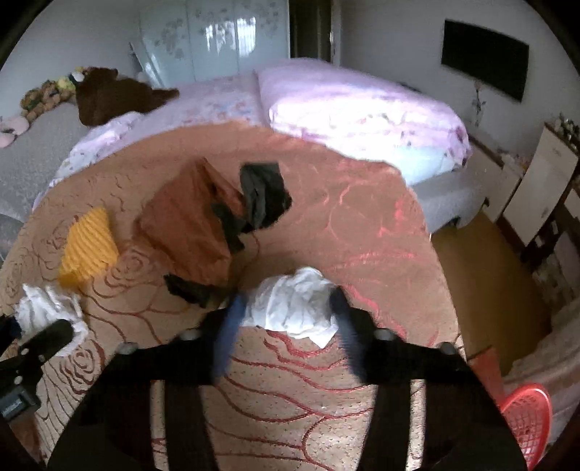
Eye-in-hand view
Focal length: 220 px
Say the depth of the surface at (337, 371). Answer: ~4.1 in
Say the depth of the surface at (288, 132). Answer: ~22.2 in
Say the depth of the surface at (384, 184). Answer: ~8.3 in
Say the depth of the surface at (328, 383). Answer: ~3.9 in
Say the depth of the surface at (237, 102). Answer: ~34.5 in
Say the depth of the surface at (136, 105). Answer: ~38.3 in
